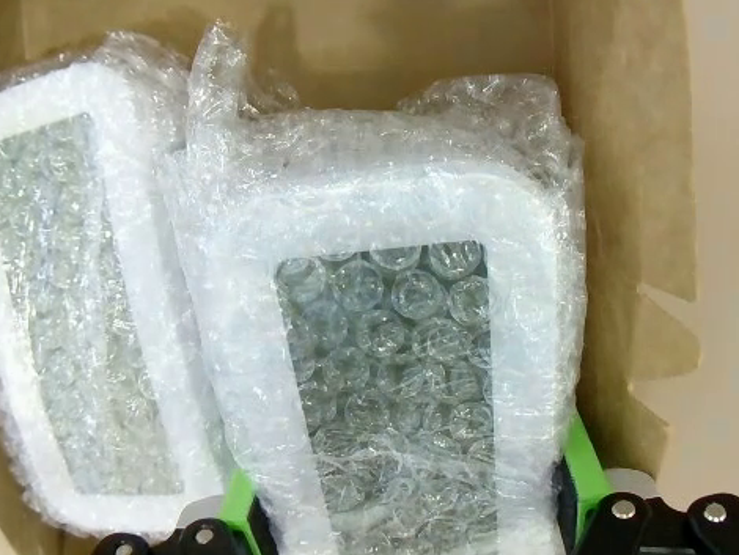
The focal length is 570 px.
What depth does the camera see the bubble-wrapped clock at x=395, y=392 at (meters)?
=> I'd estimate 0.112 m.
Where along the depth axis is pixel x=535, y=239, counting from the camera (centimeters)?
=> 10.1 cm, roughly.
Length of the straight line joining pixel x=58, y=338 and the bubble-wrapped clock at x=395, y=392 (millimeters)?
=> ~92 mm
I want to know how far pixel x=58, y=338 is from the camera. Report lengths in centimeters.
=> It's 13.8 cm away.
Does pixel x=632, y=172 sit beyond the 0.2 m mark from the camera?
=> no
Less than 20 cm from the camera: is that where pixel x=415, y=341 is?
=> yes
